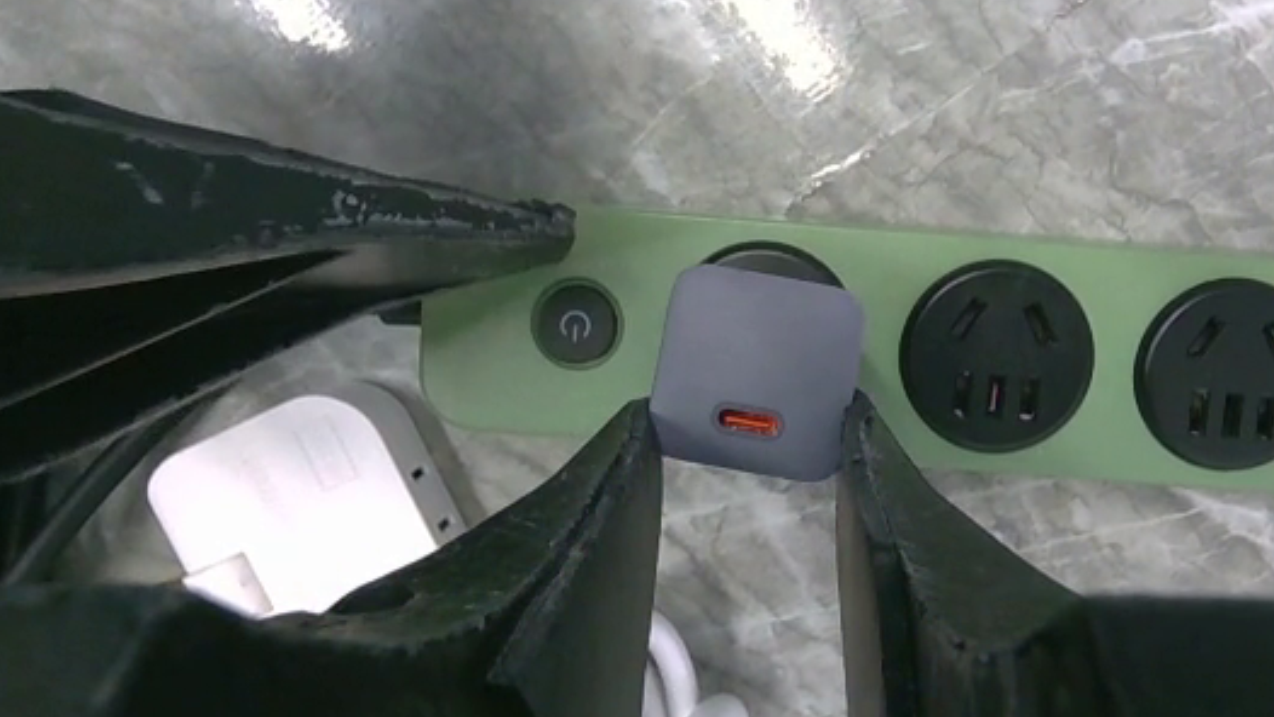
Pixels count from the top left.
If the grey charger is ranked as more distant from the camera than the white adapter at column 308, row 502, is that ranking correct or wrong? Return JSON. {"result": "wrong"}
If the box drawn around the green power strip is expanded until it covers the grey charger too, which vertical edge of the box stays where it was, the right or left one? Return JSON. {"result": "left"}
Turn this picture upside down. Is the grey charger then on the right or left of the white adapter? Return JSON. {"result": "left"}
With view-space z negative in front of the camera, would the white adapter or the grey charger have a z of greater magnitude? Answer the white adapter or the grey charger. Return JSON. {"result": "the white adapter"}
